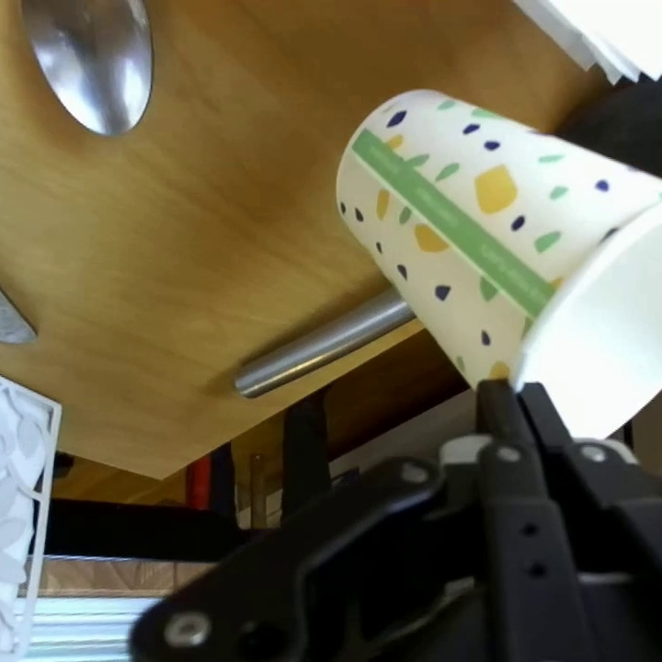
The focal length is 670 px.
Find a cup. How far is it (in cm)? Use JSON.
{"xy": [558, 260], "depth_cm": 15.2}
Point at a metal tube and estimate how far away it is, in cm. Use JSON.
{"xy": [333, 341], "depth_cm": 38.8}
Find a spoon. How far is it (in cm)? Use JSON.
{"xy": [87, 33], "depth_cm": 22.8}
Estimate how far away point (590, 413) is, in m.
0.21
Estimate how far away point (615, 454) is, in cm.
12.7
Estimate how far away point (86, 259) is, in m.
0.33
